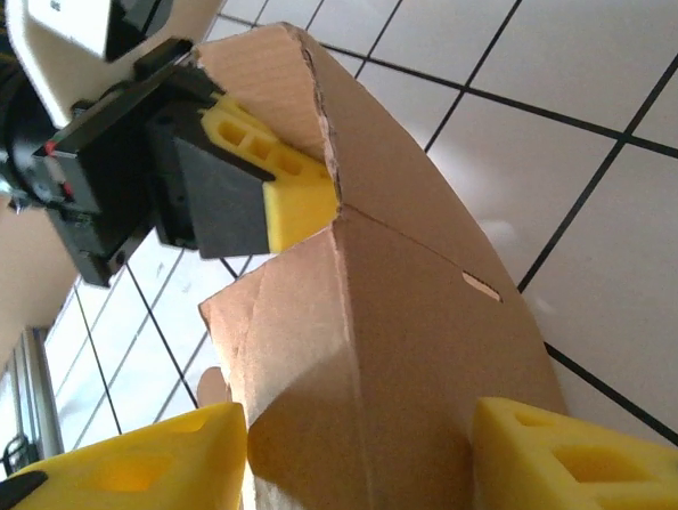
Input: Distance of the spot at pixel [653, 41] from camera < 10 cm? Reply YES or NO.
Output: NO
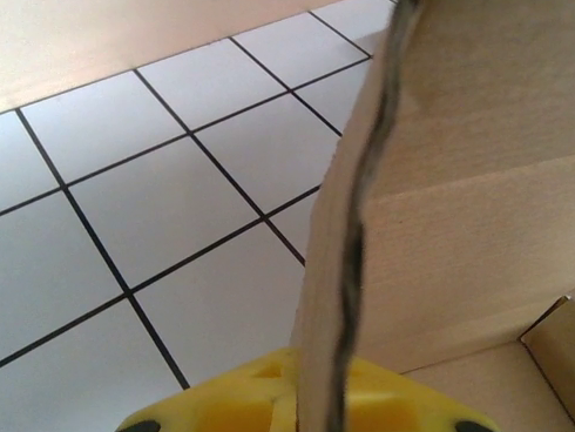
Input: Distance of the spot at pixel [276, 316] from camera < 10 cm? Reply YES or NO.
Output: NO
